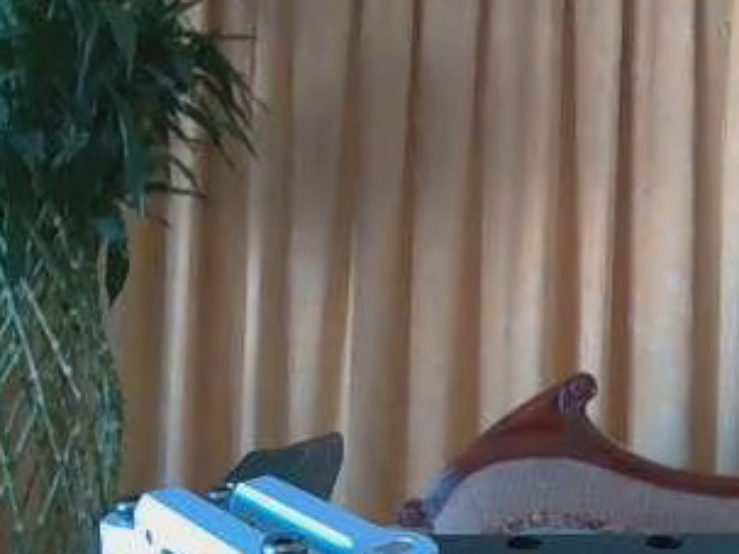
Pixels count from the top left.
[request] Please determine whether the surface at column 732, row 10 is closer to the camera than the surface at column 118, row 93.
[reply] no
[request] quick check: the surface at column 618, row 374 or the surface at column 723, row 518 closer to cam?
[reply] Comparing the surface at column 618, row 374 with the surface at column 723, row 518, the nearer to the camera is the surface at column 723, row 518.
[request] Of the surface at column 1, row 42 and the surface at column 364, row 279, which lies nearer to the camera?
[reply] Measured from the camera, the closer of the surface at column 1, row 42 and the surface at column 364, row 279 is the surface at column 1, row 42.
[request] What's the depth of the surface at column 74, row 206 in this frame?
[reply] The picture puts the surface at column 74, row 206 at a depth of 6.2 ft.
